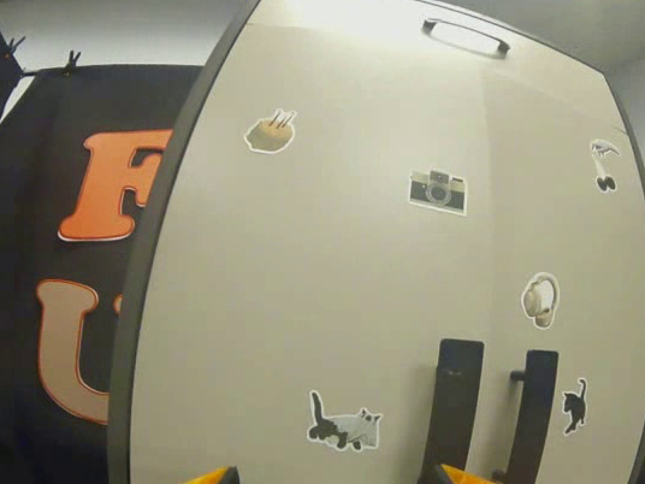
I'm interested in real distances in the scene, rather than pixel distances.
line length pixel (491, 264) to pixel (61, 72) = 48.2 inches
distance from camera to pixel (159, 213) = 11.0 inches
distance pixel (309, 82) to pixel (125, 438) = 14.9 inches
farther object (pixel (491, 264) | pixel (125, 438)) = pixel (491, 264)
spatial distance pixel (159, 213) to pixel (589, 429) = 17.1 inches
